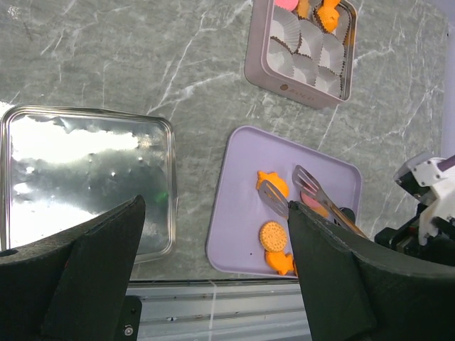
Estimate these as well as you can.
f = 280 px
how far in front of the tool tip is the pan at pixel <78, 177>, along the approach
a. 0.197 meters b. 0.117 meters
b

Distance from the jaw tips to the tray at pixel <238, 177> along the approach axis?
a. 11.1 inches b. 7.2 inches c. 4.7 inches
b

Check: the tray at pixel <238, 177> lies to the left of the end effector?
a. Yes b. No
b

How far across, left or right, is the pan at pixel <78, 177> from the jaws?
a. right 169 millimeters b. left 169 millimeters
b

